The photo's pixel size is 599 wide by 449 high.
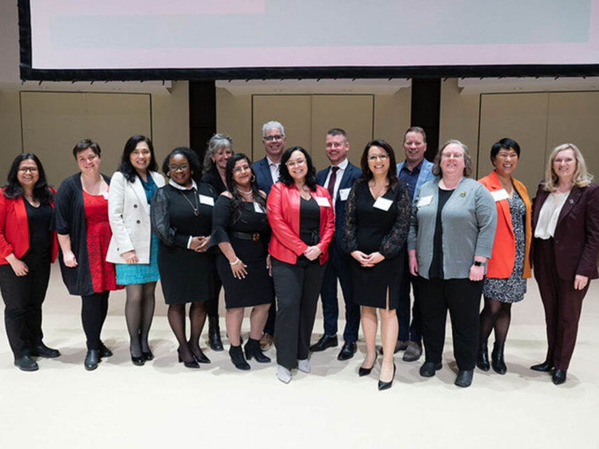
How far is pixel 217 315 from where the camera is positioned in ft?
12.4

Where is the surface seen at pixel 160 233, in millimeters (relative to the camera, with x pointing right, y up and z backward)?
(-904, -62, -3095)

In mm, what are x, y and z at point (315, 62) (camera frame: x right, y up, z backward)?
(144, 1466, -4306)

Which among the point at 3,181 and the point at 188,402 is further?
the point at 3,181

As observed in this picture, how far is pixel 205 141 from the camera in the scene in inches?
306

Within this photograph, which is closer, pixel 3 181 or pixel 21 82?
pixel 21 82

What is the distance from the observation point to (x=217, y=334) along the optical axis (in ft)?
12.4

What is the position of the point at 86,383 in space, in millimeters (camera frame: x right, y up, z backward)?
(-1388, -1037, -3086)

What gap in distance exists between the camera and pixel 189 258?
3213 mm

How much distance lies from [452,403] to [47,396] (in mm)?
2454

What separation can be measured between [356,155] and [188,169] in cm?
542

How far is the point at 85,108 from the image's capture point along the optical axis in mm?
8231

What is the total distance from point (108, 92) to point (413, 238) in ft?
22.2

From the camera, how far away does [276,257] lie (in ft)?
10.3

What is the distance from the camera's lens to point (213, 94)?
772 centimetres

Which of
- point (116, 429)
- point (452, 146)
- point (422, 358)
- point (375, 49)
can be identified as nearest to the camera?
point (116, 429)

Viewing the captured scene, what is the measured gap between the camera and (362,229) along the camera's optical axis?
3.09 meters

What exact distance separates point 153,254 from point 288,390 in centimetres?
131

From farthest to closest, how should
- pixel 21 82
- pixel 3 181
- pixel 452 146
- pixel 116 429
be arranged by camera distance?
pixel 3 181, pixel 21 82, pixel 452 146, pixel 116 429

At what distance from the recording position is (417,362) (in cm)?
348

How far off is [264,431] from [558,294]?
2.12 meters

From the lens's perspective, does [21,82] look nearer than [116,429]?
No

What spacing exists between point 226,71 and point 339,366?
9.13 ft
